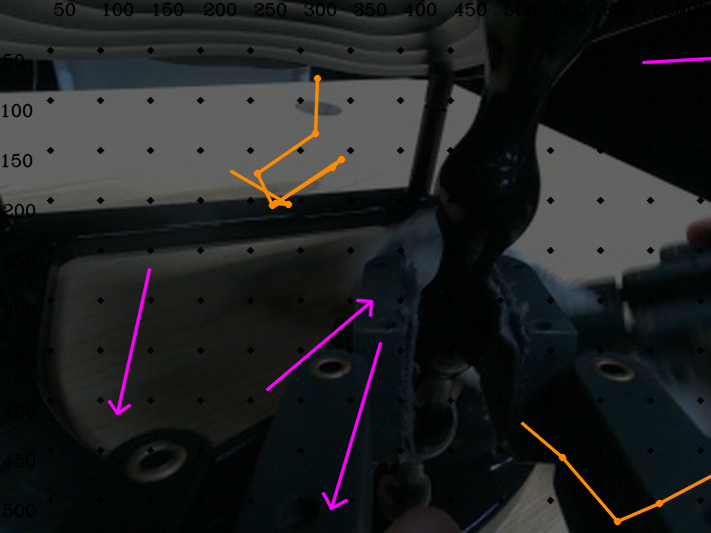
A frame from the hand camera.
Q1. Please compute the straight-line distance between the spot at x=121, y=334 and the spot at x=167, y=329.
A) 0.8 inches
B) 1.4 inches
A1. A)

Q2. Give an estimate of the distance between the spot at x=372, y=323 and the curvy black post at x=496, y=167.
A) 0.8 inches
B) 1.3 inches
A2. B)

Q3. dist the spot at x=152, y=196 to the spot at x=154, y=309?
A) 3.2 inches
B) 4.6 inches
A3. B)

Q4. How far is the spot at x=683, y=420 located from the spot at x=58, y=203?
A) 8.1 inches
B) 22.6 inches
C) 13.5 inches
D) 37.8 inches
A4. C)

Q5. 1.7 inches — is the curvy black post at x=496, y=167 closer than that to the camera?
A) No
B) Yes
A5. A)

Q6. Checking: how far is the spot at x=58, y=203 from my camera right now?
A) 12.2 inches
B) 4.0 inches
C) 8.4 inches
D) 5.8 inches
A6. A)

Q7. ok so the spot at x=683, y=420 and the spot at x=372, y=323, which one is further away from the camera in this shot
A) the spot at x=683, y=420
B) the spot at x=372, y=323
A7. B)

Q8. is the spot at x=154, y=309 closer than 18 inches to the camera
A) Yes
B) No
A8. A)

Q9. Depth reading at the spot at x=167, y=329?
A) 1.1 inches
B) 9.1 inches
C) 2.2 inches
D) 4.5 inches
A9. B)

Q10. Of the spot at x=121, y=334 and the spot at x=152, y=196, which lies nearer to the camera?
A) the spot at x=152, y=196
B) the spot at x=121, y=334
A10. B)

